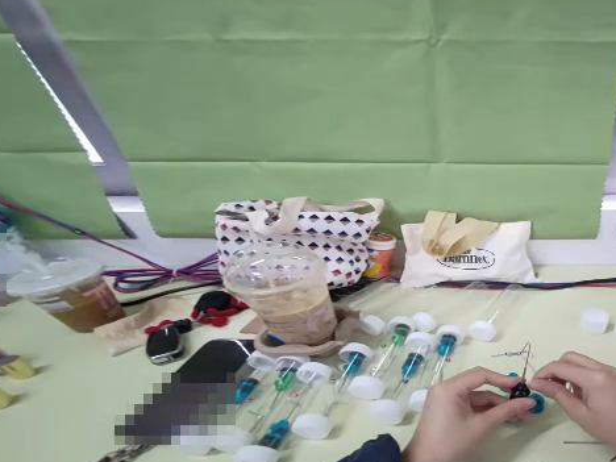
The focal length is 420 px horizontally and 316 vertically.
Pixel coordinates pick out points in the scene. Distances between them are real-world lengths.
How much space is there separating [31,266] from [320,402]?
0.46 metres

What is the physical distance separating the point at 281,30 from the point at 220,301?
0.47 meters

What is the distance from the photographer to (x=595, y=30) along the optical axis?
0.44m

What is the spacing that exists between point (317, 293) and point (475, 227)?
260 millimetres

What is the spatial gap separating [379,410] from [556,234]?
1.342 ft

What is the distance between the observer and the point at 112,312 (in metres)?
0.73

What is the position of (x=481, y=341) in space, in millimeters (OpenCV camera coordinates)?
(196, 176, 465)

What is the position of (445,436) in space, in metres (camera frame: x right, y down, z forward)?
(0.094, 0.208, 0.291)

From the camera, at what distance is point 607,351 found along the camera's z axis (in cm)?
38.3

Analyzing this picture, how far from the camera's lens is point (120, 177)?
0.94 meters

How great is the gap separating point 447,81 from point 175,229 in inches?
20.41

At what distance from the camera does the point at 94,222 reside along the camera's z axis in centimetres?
86.9

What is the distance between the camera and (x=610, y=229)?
0.53 meters

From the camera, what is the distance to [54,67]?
2.670 feet

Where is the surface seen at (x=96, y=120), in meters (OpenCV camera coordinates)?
(-0.284, -0.210, 0.855)

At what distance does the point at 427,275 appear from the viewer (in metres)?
0.62

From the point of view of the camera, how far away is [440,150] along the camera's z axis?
58.0 cm
